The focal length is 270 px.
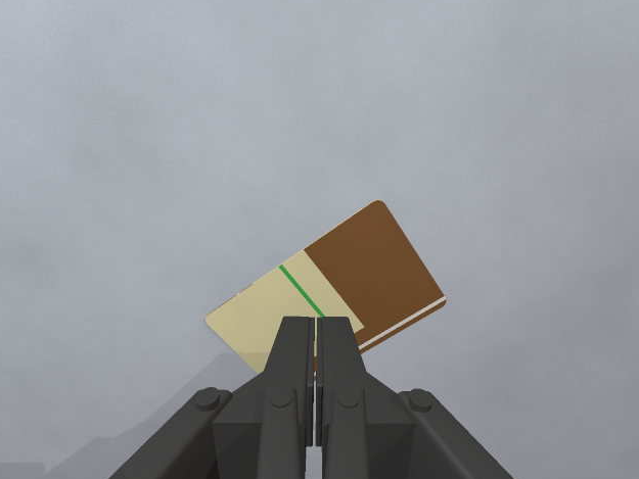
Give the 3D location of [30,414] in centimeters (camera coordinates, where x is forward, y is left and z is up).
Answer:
(12.8, 13.5, -8.1)

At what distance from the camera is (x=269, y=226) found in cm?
10.2

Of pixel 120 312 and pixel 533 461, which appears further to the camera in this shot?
pixel 533 461

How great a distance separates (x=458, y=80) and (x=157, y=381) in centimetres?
16.8

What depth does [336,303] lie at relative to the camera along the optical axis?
0.366 ft

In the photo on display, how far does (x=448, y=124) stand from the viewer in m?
0.092

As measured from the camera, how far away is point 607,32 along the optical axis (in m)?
0.084

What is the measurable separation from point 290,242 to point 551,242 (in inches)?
3.95

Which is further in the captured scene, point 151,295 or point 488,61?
point 151,295

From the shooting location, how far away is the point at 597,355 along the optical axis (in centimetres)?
12.4

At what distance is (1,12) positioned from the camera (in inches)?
3.15

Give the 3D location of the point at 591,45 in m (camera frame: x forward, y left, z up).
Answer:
(0.085, -0.084, 0.060)

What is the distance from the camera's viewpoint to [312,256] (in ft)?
0.344

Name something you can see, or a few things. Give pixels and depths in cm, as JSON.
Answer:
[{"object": "card", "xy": [335, 283], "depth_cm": 10.9}]

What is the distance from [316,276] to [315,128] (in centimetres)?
5.4

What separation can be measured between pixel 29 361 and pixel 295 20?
0.560 feet

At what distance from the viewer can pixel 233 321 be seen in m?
0.113

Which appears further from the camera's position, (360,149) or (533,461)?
(533,461)
